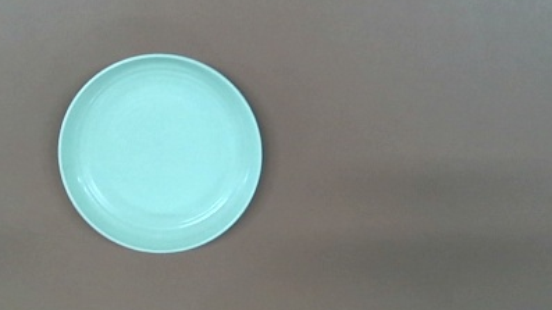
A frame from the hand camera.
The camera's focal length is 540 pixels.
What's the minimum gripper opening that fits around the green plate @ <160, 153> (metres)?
0.20 metres wide.

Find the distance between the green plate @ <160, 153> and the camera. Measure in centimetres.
The camera is 54 centimetres from the green plate @ <160, 153>.

